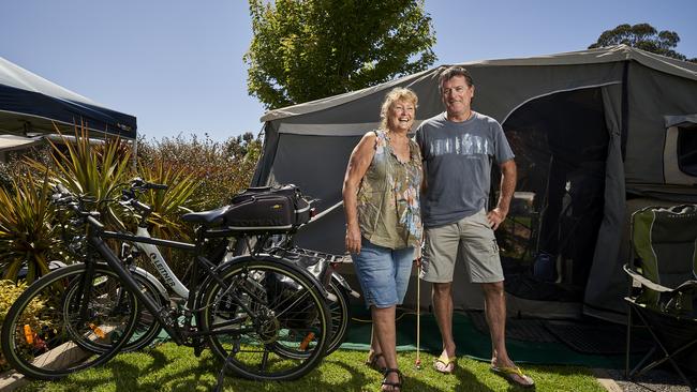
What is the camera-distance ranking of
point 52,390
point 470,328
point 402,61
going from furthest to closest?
point 402,61 > point 470,328 > point 52,390

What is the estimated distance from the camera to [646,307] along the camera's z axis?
2.67 meters

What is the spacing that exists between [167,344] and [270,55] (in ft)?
32.1

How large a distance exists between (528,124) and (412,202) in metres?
1.88

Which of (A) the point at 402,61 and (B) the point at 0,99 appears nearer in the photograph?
(B) the point at 0,99

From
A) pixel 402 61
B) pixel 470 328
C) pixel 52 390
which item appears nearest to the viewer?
pixel 52 390

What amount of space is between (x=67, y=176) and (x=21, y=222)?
499 mm

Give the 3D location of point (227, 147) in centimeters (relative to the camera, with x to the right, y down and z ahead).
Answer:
(-223, -90, 854)

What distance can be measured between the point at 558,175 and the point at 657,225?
38.8 inches

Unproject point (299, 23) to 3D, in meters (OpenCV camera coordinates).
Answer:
(-1.20, -4.27, 11.38)

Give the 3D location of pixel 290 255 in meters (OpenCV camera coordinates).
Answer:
(-0.38, 0.39, 3.01)

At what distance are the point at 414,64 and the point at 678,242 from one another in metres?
9.30

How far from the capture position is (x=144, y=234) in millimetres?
2658

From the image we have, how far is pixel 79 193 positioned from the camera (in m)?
3.42

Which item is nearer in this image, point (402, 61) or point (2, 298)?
point (2, 298)

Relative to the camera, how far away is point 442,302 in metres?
2.79

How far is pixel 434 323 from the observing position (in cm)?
367

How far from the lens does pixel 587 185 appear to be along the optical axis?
375 centimetres

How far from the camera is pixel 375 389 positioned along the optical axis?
2.56m

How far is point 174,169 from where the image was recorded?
18.4 feet

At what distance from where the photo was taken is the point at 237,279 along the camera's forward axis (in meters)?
2.51

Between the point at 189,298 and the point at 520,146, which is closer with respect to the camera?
the point at 189,298

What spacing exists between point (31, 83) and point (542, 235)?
5.16 m
